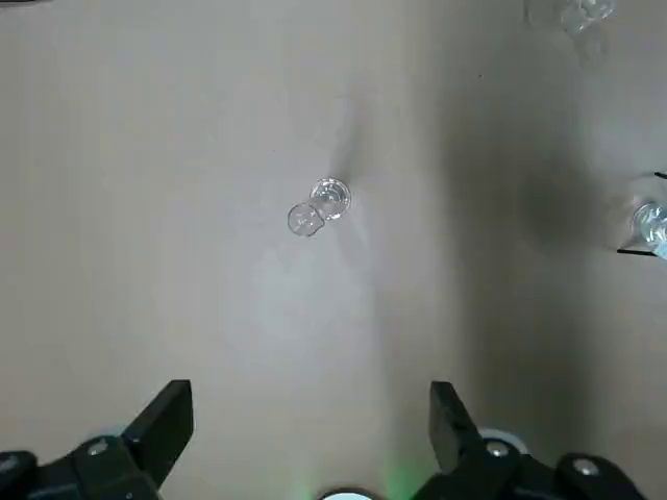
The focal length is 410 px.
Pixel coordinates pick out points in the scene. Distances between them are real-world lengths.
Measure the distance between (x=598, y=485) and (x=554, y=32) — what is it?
606 millimetres

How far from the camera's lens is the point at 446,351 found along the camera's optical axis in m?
0.635

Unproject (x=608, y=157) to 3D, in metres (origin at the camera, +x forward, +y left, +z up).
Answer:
(0.555, -0.377, 0.136)

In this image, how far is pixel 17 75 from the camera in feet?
1.945

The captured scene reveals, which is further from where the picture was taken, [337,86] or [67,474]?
[337,86]

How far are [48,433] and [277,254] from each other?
0.554 metres

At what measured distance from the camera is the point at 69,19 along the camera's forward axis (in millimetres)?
570

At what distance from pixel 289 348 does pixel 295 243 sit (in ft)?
0.572

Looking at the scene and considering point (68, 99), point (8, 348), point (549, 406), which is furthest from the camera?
point (8, 348)

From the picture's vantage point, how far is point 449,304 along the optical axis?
61.9cm

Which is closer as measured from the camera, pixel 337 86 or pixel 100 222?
pixel 337 86

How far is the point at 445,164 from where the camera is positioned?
57.4 cm

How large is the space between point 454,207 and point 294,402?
40.8cm

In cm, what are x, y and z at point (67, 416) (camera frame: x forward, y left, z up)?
(71.9, 48.1, -28.8)

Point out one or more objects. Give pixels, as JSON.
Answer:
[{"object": "glass beaker", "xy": [318, 204]}]

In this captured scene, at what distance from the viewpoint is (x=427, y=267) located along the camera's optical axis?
60.9 centimetres

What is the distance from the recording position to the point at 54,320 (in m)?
0.678

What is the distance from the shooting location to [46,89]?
59.4 centimetres
